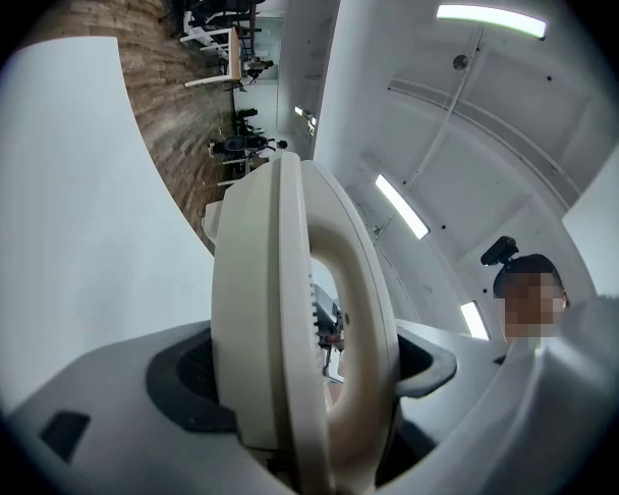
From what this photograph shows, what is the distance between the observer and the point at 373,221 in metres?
2.831

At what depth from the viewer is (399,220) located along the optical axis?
232.6 cm

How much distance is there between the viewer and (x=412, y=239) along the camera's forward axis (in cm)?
215.5

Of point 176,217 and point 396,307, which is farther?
point 396,307

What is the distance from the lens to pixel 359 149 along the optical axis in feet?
9.034

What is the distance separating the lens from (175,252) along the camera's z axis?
345 millimetres

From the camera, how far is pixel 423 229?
1549 mm

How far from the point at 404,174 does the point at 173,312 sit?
2.966 m

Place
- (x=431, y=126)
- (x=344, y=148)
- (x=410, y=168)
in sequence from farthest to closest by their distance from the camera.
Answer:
(x=344, y=148)
(x=410, y=168)
(x=431, y=126)

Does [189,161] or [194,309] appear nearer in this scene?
[194,309]

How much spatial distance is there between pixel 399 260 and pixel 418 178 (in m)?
1.382

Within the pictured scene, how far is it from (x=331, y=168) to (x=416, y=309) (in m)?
3.116

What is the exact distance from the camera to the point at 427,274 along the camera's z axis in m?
1.988

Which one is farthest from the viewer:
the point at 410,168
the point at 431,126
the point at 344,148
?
the point at 344,148

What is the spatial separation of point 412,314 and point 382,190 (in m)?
1.972

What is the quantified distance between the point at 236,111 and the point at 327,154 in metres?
4.853

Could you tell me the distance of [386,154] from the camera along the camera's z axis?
2.361 m

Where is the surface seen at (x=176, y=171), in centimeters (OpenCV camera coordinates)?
(-152.7, -87.3, 133.5)

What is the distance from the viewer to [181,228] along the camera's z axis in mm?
386

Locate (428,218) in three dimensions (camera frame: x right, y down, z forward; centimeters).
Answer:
(175.8, -43.1, 193.4)

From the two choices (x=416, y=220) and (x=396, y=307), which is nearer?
(x=416, y=220)

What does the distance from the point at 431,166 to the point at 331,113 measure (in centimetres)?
178.5

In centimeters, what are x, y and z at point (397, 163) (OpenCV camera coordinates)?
(149.0, -142.5, 221.0)
